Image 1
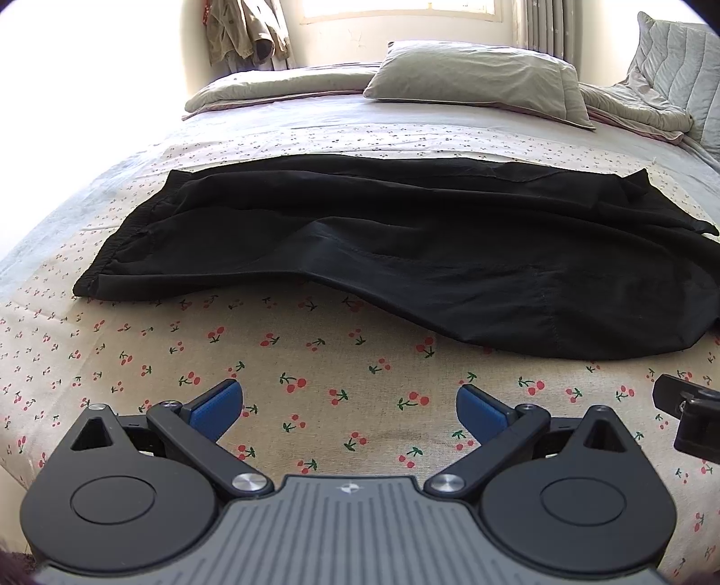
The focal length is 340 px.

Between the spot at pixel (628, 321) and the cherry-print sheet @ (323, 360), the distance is 25 cm.
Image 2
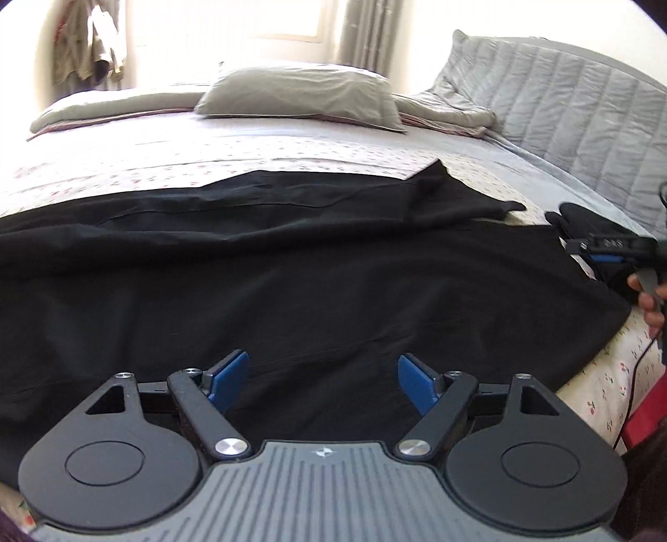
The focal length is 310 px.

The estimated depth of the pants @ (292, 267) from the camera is 26 cm.
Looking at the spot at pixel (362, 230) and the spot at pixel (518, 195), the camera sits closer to the spot at pixel (362, 230).
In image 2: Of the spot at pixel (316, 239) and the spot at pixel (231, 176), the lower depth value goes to the spot at pixel (316, 239).
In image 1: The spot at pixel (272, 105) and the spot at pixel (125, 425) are 116 cm apart.
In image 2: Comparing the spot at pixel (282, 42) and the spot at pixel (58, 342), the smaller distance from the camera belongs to the spot at pixel (58, 342).
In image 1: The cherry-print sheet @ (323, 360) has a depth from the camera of 22 cm.
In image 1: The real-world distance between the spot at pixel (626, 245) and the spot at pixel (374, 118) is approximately 61 cm.
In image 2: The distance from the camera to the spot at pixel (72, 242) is 22 cm.
